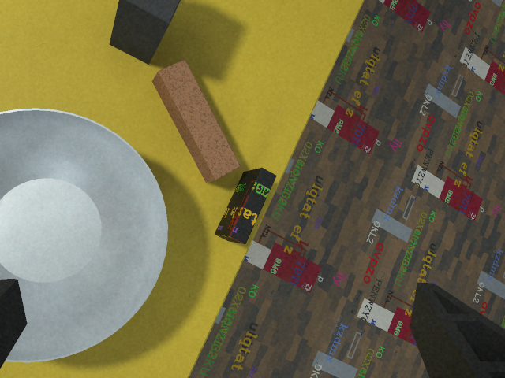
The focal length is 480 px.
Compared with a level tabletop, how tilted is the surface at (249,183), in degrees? 90
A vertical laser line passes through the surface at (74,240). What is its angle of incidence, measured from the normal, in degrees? 0
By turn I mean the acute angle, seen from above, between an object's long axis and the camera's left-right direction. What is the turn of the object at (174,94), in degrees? 61
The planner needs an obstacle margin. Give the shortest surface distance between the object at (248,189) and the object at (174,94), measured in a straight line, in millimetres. 13
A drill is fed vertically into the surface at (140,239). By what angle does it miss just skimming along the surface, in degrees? 34
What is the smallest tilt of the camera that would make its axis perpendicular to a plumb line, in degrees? 69
